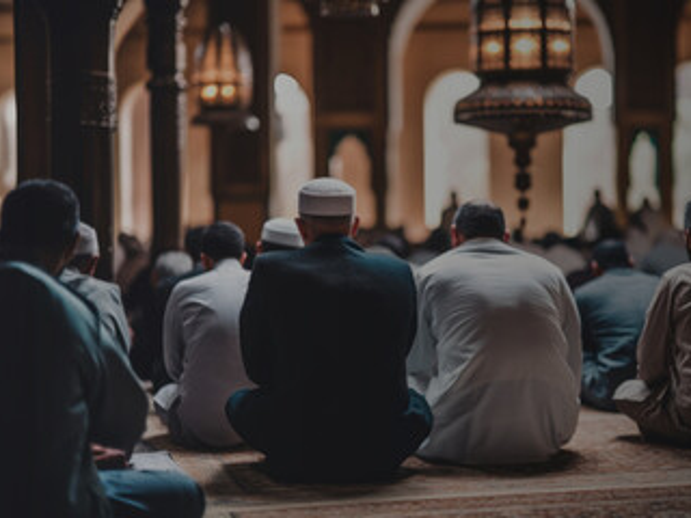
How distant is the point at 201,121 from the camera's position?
35.0 ft

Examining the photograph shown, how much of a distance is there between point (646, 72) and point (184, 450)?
1044 centimetres

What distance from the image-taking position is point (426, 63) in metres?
19.3

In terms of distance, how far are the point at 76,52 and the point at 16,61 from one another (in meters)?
0.47

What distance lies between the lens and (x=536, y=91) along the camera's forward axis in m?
7.42

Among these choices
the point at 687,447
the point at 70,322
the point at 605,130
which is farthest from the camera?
the point at 605,130

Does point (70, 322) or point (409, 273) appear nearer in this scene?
point (70, 322)

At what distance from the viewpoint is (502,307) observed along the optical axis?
5.13 meters

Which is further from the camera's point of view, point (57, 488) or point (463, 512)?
point (463, 512)

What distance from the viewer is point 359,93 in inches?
598

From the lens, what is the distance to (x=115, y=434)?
328 centimetres

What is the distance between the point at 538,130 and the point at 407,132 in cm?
1145

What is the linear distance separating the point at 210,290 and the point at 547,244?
174 inches

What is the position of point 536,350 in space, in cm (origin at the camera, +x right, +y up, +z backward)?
(69, -33, -518)

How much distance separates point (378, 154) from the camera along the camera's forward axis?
15103mm

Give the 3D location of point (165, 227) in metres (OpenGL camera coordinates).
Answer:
(-1.14, 0.20, -9.15)

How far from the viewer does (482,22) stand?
764 cm

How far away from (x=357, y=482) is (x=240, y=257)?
1.47m

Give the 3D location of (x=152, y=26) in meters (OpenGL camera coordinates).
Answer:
(-1.16, 1.39, -8.68)

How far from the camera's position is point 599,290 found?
22.4 feet

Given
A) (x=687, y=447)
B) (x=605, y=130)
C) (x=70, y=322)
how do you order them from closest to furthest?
(x=70, y=322) → (x=687, y=447) → (x=605, y=130)

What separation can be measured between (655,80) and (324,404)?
36.3 ft
